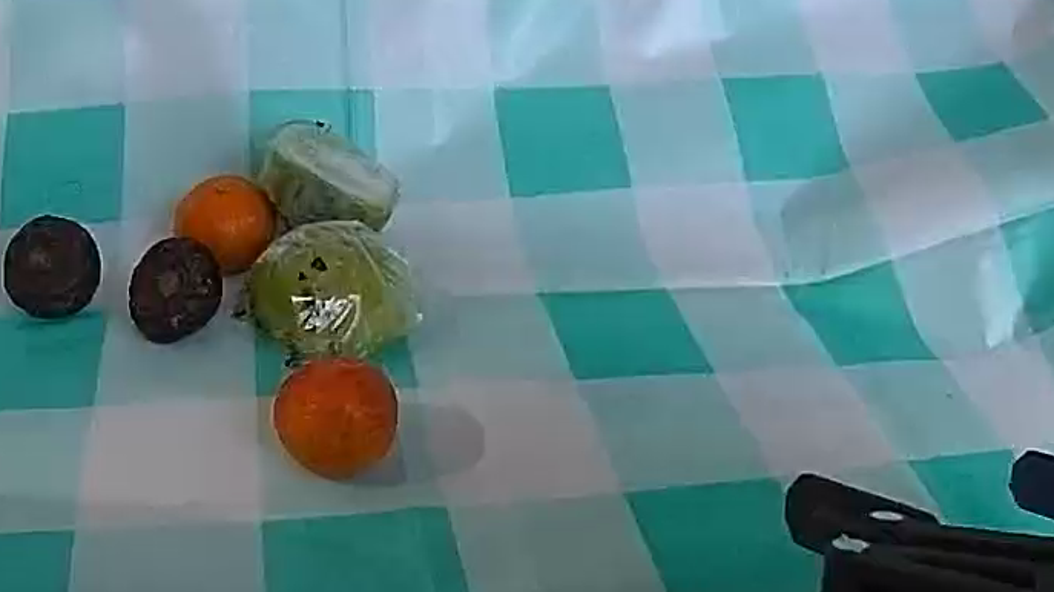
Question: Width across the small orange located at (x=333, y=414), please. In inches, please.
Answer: 1.5 inches

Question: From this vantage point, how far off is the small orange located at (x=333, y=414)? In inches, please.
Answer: 10.8 inches

